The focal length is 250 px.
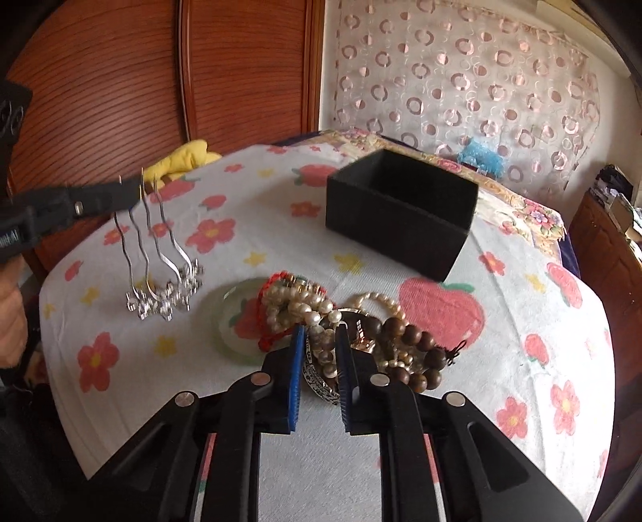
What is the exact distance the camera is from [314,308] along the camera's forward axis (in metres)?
0.14

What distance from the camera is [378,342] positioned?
142mm

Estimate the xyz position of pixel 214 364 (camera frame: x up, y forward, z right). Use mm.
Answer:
(-62, 145, -70)

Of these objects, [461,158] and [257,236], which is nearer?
[257,236]

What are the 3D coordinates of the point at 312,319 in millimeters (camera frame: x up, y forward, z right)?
(-26, 132, -4)

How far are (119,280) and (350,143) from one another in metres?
1.25

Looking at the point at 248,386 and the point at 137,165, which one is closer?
the point at 248,386

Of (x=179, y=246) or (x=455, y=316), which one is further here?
(x=179, y=246)

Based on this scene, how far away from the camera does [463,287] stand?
19.7cm

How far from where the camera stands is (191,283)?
0.19 metres

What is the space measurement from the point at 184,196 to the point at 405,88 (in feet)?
6.63

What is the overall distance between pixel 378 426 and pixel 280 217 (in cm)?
23.0

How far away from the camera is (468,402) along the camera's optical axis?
6.0 centimetres

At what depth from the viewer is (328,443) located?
0.12 metres

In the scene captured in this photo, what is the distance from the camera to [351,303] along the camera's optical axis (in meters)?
0.18

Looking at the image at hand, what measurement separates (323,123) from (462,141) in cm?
130.2

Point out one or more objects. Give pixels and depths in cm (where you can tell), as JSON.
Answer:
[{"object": "cloth", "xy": [179, 160], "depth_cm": 52.1}, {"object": "green glass bangle", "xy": [229, 321]}]

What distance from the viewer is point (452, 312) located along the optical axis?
17.9cm
